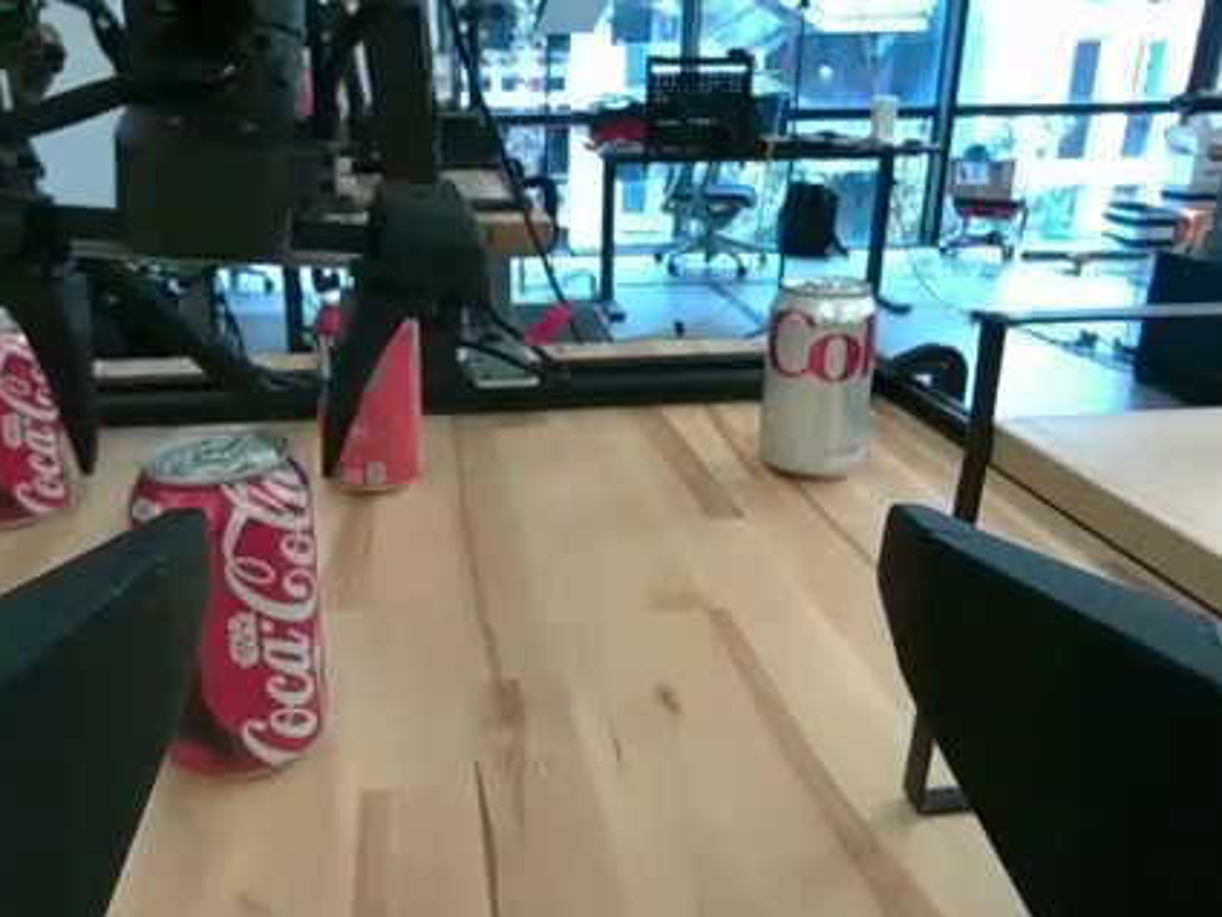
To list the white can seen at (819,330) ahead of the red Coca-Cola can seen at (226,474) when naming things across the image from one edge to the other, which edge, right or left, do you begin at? right
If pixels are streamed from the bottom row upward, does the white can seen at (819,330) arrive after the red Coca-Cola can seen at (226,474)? yes
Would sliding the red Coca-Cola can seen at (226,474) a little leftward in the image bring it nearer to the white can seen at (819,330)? no
